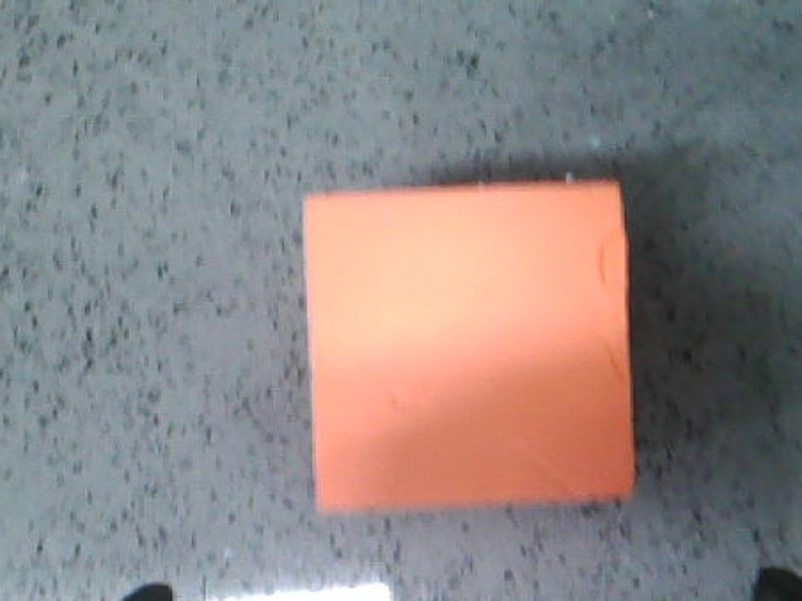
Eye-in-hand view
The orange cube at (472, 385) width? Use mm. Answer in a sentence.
The true width of the orange cube at (472, 385) is 60 mm.
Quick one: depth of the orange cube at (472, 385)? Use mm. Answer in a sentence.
The camera is separated from the orange cube at (472, 385) by 163 mm.
